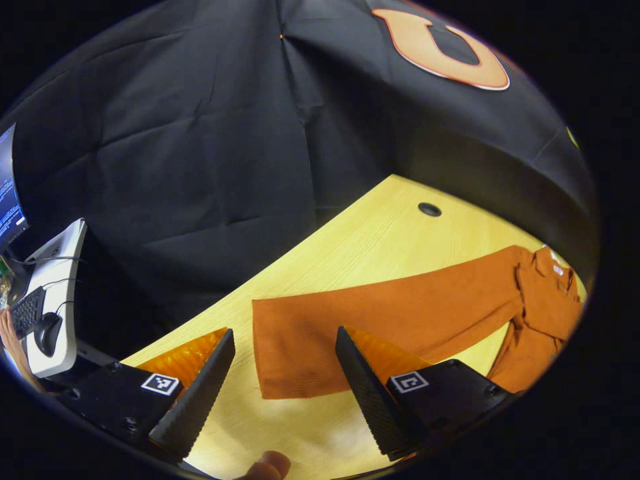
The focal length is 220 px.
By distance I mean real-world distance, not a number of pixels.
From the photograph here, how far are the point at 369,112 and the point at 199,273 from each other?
74.7 cm

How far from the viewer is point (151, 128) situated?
0.327 meters

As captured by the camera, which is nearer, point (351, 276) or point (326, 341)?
point (326, 341)

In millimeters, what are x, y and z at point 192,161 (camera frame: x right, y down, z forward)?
(-307, -228, 425)

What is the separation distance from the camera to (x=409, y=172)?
51.6 centimetres

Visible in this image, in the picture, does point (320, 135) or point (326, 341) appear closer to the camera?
point (326, 341)

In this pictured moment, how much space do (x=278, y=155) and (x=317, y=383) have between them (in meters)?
0.535

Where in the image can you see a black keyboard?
[28, 312]

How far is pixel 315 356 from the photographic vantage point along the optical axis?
0.171m

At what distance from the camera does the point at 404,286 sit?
24.6cm

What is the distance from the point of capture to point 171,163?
405 mm

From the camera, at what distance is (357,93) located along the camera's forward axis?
39.4cm

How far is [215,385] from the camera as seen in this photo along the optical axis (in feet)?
0.267

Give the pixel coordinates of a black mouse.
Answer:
(47, 333)

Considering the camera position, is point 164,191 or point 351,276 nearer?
point 351,276

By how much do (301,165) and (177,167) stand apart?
32.8 cm

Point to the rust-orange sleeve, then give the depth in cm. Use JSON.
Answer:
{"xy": [385, 320], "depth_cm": 20.6}

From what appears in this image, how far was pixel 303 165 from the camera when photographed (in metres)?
0.537

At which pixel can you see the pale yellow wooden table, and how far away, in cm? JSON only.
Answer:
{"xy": [371, 247], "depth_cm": 30.9}

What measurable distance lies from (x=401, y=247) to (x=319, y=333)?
195 millimetres

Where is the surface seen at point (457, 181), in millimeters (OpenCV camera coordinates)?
(346, -163, 433)

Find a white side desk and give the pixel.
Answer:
[57,293]
